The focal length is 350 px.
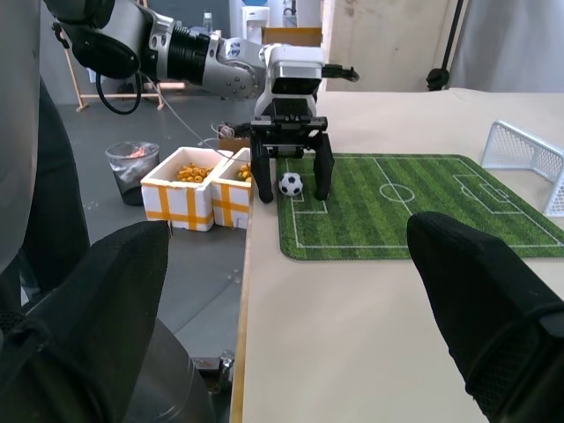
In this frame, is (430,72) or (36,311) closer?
(36,311)

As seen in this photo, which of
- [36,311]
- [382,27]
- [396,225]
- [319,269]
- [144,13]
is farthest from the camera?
[382,27]

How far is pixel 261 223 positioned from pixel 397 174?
17.5 cm

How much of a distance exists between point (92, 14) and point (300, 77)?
197 millimetres

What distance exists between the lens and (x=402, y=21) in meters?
1.153

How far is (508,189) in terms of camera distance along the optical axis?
348 millimetres

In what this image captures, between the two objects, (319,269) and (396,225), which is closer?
(319,269)

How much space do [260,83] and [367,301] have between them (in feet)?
0.938

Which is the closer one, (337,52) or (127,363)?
(127,363)

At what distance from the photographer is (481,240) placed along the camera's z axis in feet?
0.247

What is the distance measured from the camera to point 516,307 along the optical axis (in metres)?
0.060

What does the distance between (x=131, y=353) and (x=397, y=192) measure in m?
0.310

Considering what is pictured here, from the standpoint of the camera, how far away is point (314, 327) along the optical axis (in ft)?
0.653

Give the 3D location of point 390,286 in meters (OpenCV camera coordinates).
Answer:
(0.075, 0.051, 0.229)

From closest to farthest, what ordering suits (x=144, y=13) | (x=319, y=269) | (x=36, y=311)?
(x=36, y=311)
(x=319, y=269)
(x=144, y=13)

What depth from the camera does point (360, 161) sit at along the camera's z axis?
40.7 cm

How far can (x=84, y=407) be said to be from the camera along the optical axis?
0.208 ft

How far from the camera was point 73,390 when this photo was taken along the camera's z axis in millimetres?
61

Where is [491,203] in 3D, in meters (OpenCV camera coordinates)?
(0.202, -0.005, 0.326)

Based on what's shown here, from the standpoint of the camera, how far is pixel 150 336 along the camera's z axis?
8.6 centimetres

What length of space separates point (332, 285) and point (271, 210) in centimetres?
10.5

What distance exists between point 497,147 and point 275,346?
35.4cm

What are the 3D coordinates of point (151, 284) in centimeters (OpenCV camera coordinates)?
(-3.1, 1.9, 8.6)
